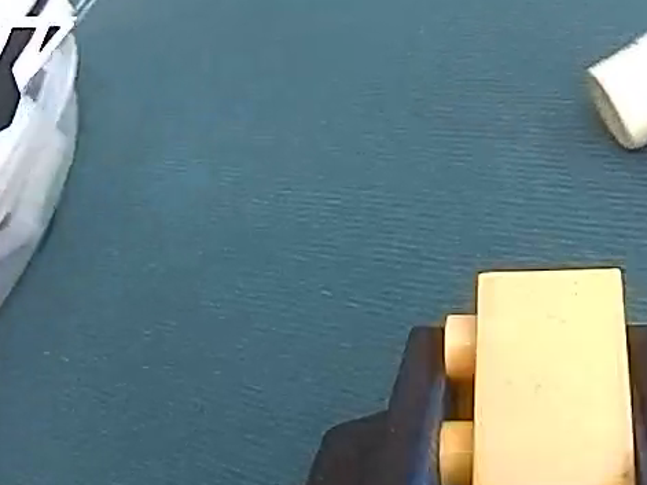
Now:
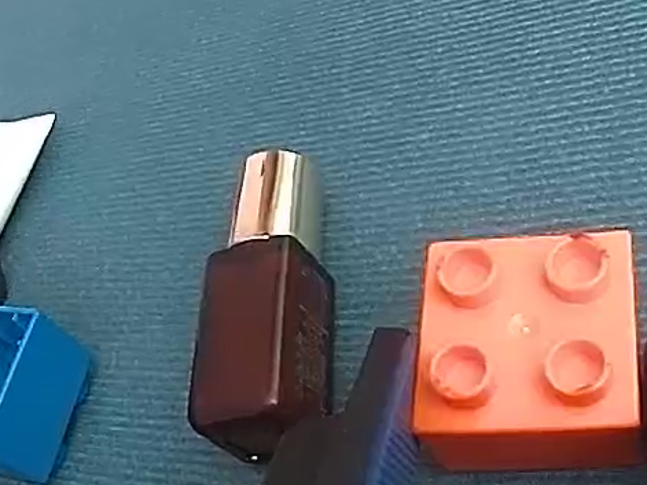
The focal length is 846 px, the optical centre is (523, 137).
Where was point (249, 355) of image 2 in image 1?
out of view
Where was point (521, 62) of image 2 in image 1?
out of view
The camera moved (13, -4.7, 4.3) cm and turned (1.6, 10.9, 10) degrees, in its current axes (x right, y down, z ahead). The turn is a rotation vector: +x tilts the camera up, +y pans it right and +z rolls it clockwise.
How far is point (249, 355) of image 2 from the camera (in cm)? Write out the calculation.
Same point in image 1: out of view, so can't triangulate
Depth by eye: about 13.2 cm
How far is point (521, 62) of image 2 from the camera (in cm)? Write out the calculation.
Same point in image 1: out of view, so can't triangulate
Depth by eye: about 18.6 cm
